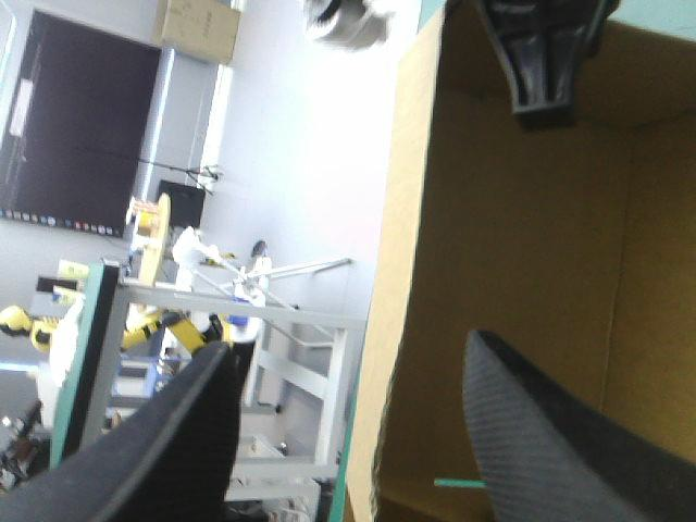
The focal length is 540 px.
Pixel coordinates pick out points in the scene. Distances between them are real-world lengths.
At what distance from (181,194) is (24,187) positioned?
132.2cm

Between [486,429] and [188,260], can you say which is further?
[188,260]

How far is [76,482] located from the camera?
6.9cm

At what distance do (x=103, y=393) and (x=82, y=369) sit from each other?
127mm

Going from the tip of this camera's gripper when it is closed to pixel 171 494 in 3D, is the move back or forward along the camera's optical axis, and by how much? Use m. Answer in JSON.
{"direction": "back", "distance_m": 0.041}

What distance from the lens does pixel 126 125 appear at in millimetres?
5208

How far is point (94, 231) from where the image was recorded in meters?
4.953

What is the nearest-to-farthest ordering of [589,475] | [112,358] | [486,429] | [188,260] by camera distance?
[589,475]
[486,429]
[112,358]
[188,260]

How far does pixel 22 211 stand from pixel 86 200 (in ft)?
1.672

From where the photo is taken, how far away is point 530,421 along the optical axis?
8.3 centimetres

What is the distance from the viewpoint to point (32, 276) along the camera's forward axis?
4672 mm

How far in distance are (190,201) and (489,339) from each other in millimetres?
5526

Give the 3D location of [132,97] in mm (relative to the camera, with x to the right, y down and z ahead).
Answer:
(-2057, -1335, 5271)

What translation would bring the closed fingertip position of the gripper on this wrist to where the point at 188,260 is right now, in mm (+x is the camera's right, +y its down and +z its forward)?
(-1160, 165, 3911)

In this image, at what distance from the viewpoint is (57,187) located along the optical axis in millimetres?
4851

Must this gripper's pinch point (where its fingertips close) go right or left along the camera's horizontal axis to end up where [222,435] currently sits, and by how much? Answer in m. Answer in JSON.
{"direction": "left", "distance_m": 0.025}

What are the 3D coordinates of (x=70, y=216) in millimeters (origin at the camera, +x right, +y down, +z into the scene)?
(-2452, -155, 4865)

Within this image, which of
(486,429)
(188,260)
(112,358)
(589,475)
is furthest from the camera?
(188,260)

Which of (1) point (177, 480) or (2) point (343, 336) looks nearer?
(1) point (177, 480)

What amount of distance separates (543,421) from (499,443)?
0.019m

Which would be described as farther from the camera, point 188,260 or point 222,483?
point 188,260

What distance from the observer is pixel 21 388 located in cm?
460.1

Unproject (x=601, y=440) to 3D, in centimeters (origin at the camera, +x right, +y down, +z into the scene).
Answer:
(3.6, 2.9, 7.5)

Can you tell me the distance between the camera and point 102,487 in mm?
67

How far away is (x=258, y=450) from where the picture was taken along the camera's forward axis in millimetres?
2780

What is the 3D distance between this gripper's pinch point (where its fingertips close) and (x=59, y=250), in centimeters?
532.3

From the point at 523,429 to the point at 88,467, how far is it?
6.4 centimetres
